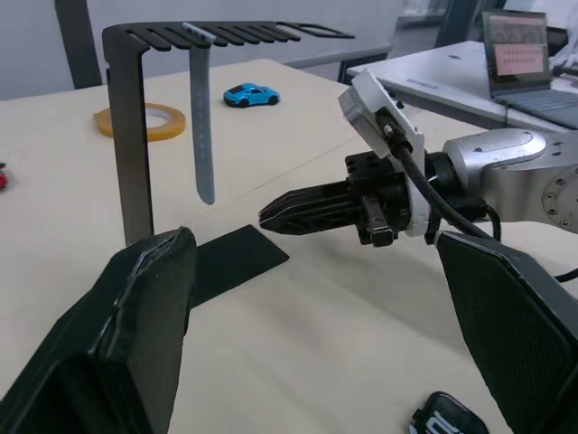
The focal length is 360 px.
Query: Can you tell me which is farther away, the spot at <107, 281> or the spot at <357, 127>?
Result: The spot at <357, 127>
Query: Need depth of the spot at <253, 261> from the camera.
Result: 0.293 metres
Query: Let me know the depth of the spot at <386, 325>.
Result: 0.258 metres
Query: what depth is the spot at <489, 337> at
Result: 0.076 metres
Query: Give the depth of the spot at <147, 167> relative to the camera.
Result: 0.171 metres
